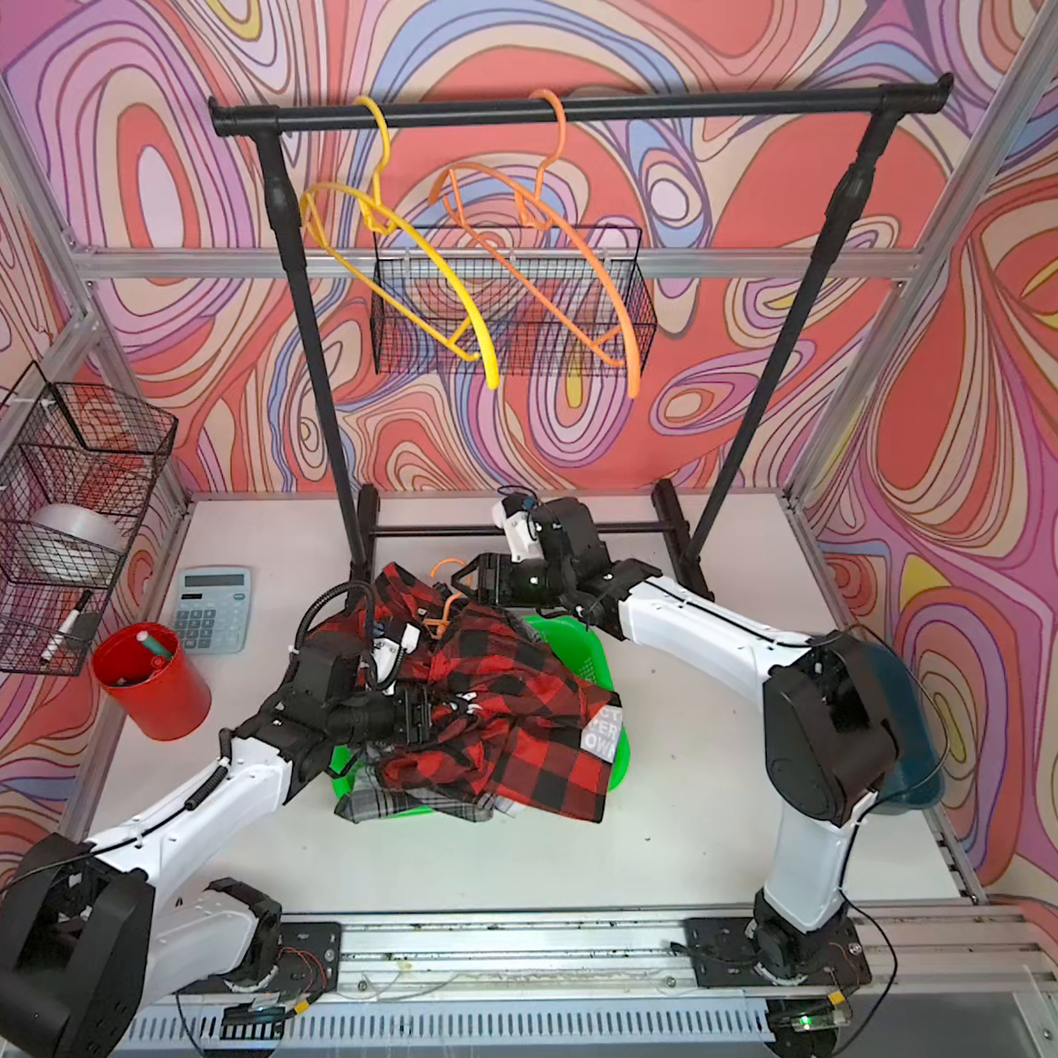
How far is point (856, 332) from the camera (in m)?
1.020
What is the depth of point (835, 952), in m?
0.744
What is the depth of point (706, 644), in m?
0.576
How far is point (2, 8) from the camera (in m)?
0.705
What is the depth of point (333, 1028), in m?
0.711
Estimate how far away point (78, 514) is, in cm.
76.2
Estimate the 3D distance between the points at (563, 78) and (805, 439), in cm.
74.6
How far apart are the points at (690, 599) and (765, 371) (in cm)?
36.9
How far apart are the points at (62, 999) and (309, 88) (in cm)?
92.1
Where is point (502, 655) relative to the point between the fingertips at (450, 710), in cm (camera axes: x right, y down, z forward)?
6.8, -6.9, 0.5
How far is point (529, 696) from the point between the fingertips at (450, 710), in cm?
10.8
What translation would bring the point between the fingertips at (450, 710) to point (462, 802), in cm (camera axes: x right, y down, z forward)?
1.5, 8.5, -8.5
